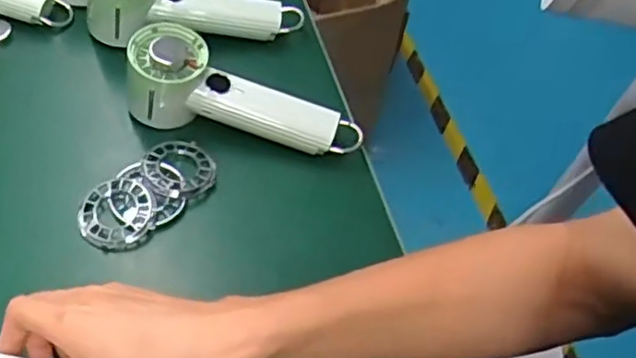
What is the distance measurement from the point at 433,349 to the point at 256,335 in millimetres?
119

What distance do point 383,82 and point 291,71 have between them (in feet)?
3.127

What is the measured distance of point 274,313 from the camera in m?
0.371

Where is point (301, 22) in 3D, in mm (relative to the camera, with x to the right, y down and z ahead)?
(-17, -144, 611)

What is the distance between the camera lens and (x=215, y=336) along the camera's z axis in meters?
0.354

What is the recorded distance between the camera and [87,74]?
1.898ft

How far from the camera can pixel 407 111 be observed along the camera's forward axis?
1593 millimetres

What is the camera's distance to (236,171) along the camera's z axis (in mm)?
524

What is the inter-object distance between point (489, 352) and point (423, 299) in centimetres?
6.7

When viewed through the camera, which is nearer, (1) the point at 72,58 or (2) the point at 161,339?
(2) the point at 161,339

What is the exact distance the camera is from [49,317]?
14.00 inches

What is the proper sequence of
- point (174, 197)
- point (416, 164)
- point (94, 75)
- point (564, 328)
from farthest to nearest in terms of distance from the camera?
point (416, 164)
point (94, 75)
point (174, 197)
point (564, 328)

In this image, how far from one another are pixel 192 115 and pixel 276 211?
10.4 centimetres

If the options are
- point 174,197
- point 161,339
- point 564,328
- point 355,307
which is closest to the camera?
point 161,339

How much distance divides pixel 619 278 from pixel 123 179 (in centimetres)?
33.2

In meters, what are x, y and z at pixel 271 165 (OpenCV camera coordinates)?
(-0.039, -0.011, 0.533)

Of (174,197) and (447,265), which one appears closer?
(447,265)

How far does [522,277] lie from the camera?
16.31 inches

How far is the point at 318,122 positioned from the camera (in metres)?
0.533

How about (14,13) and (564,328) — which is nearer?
(564,328)

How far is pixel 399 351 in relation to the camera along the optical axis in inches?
16.31

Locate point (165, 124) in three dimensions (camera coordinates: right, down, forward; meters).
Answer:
(-0.127, -0.045, 0.532)
